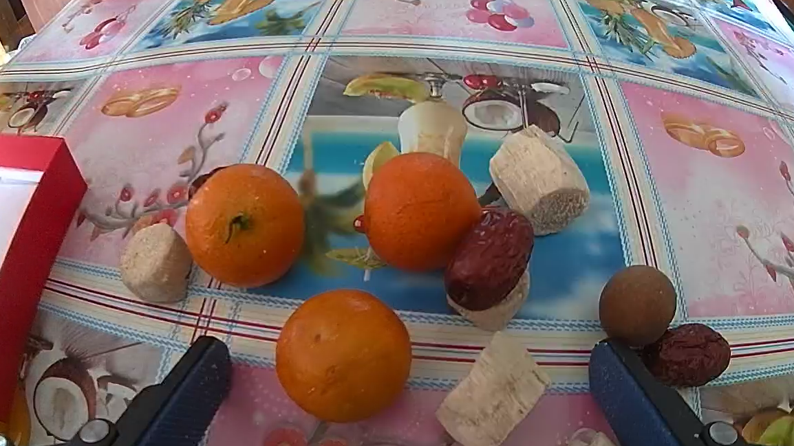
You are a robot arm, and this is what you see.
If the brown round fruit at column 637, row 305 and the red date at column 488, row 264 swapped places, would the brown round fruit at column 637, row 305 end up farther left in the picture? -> yes
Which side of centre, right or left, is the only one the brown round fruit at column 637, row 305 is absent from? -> left
